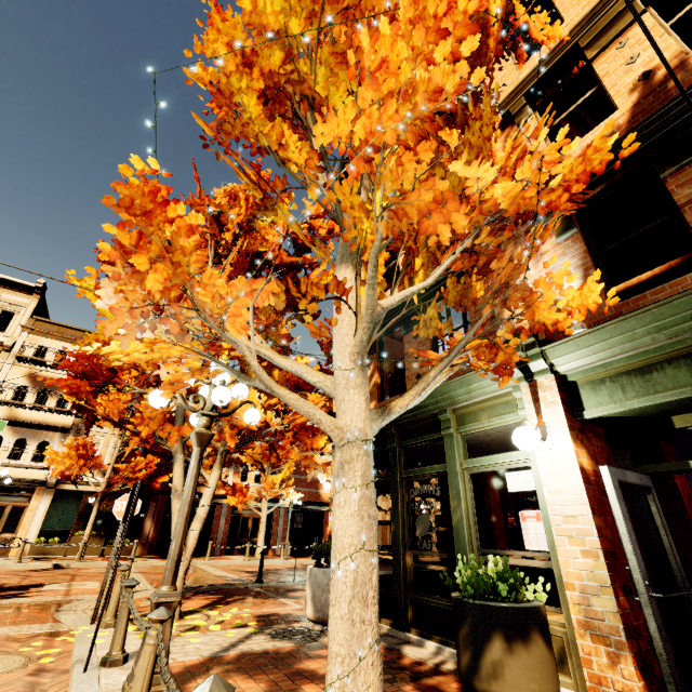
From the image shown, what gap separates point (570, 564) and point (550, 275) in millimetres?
3436

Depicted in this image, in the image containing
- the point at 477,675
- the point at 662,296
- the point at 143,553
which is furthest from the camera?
the point at 143,553

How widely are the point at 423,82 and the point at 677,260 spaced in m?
21.2

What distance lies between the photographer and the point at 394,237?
7.27ft

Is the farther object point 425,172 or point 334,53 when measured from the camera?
point 334,53

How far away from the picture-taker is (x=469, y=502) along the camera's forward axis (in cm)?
550

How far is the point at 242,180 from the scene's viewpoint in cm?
498

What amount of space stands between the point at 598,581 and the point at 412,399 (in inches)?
122

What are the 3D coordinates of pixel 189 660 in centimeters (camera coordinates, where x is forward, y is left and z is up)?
(449, 203, -408)

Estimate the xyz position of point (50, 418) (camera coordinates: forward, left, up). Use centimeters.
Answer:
(1945, 1663, -410)

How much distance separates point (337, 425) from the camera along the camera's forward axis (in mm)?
2664

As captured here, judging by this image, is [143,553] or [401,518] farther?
[143,553]

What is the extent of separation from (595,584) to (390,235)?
171 inches

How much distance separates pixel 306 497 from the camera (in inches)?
1011

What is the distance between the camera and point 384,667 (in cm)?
448

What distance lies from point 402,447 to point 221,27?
6.72 m

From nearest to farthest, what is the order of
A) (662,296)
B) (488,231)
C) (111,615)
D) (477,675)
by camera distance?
(488,231) < (477,675) < (662,296) < (111,615)

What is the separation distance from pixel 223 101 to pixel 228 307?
228cm

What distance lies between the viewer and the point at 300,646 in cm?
518

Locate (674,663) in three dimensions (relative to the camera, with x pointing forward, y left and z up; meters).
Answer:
(3.23, -3.07, -2.96)

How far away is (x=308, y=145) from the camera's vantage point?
3.31m

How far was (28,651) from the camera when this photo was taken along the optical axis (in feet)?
16.3

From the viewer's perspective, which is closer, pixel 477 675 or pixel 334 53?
pixel 334 53
